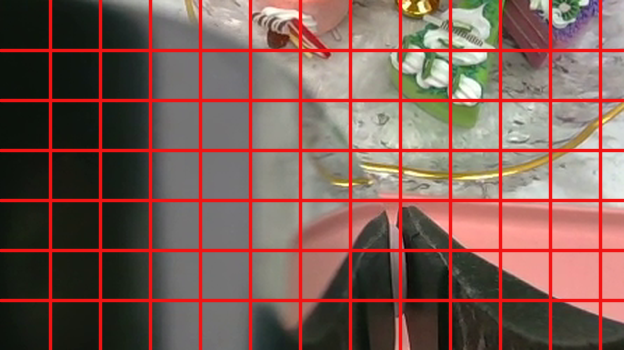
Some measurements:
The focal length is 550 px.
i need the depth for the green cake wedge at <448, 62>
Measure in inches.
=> From the lens, the green cake wedge at <448, 62> is about 9.7 in away.
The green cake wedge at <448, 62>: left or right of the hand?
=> From the hand's current position, the green cake wedge at <448, 62> is to the right.
